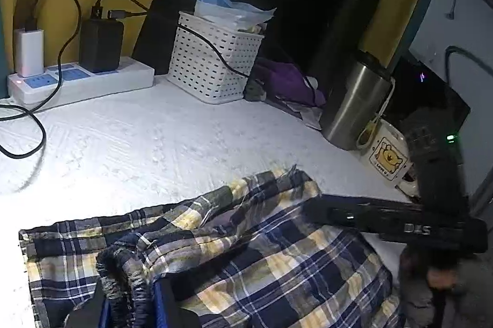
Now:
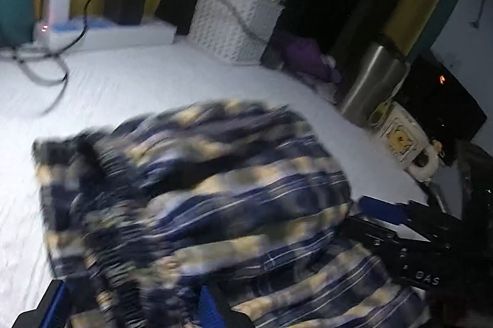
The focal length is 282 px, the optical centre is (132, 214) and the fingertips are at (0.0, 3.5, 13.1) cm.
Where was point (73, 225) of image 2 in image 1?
[66, 324]
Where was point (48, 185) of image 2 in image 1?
[37, 279]
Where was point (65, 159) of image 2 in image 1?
[53, 252]
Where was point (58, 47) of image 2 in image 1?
[34, 104]
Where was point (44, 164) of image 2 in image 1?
[32, 257]
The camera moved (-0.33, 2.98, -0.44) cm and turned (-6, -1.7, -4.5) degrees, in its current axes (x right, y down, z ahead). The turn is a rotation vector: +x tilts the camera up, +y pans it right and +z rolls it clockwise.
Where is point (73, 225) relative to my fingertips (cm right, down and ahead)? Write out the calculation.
Same point in image 1: (66, 324)
Lens distortion: too large to triangulate
Depth by eye ~ 13.8 cm
Right of the camera = (x - centre x) * depth / focal length = (73 - 132) * 13.8 / 282 = -2.9 cm
Down from the camera = (y - centre y) * depth / focal length = (225 - 214) * 13.8 / 282 = 0.5 cm
From the fingertips = (right, down, depth) - fingertips = (-2.9, 0.5, 13.8) - (0.0, 3.5, 13.1) = (-2.9, -3.0, 0.7) cm
Is that point where the fingertips would close? no
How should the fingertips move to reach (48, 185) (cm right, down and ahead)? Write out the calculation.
Same point in image 1: (37, 279)
Lens distortion: too large to triangulate
Depth by eye ~ 14.6 cm
Right of the camera ~ -4.5 cm
Down from the camera ~ -1.6 cm
From the fingertips = (right, down, depth) - fingertips = (-4.5, -1.6, 14.6) - (0.0, 3.5, 13.1) = (-4.5, -5.1, 1.5) cm
Is that point where the fingertips would close? no
